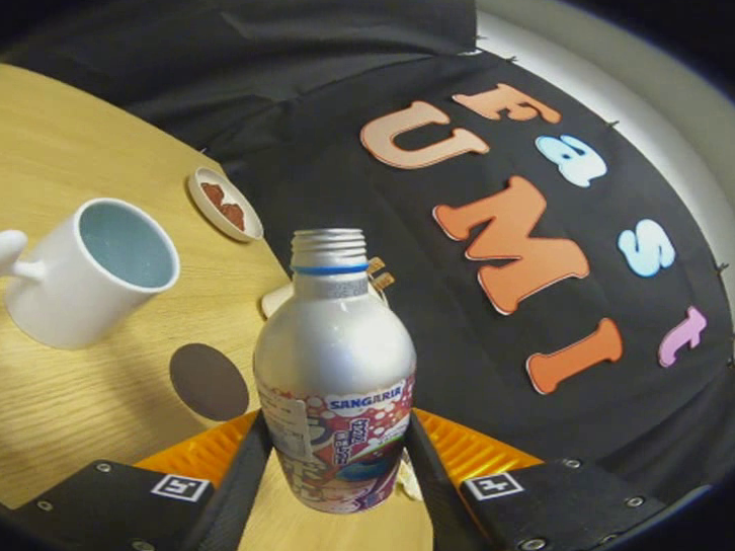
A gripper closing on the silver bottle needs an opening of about 58 mm.
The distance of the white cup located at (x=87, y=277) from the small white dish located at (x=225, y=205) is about 465 mm.
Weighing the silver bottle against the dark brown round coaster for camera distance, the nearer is the silver bottle.
